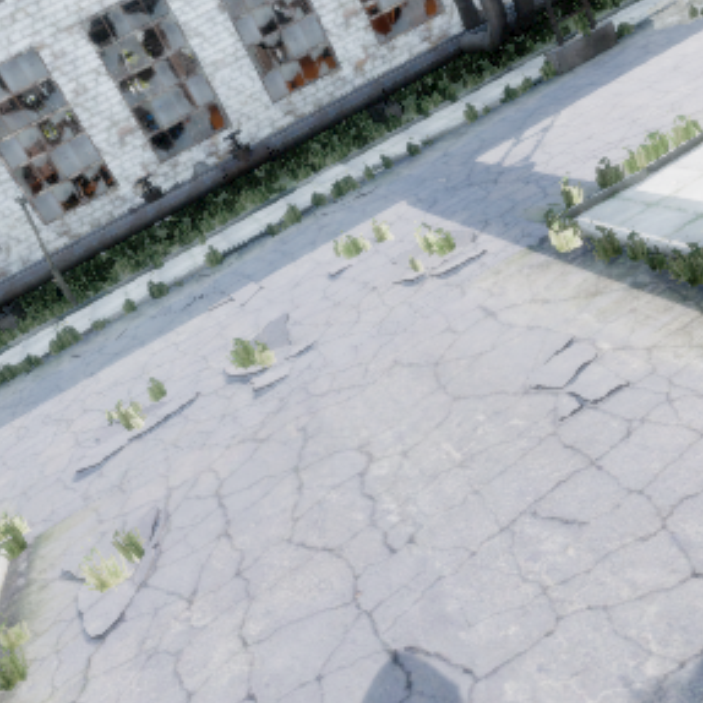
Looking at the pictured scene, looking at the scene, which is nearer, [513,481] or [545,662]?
[545,662]

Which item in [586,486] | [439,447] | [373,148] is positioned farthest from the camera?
[373,148]

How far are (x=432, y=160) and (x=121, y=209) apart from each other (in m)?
13.6

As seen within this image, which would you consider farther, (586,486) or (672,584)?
(586,486)

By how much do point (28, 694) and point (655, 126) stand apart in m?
12.5

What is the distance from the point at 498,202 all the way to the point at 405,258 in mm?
2027

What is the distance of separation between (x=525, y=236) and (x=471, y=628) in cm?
730

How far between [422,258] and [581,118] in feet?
17.9

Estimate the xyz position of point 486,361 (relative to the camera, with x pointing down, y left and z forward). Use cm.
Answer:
(10, -160, 923)

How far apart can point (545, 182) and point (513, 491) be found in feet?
26.2

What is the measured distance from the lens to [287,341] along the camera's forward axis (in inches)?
495

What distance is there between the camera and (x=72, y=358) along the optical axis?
698 inches

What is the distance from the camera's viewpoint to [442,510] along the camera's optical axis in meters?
7.28

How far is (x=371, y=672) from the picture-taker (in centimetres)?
605

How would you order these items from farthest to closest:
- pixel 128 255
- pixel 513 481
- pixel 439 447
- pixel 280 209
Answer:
pixel 128 255 → pixel 280 209 → pixel 439 447 → pixel 513 481

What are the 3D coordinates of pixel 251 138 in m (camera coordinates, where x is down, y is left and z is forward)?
(-7.72, 3.59, 28.02)

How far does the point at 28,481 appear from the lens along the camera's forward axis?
496 inches

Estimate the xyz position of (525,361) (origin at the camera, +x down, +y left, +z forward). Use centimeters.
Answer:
(9, -197, 883)

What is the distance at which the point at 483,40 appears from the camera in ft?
75.6

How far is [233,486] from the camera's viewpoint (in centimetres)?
945

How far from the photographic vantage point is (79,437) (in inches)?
522

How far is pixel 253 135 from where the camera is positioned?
91.9ft
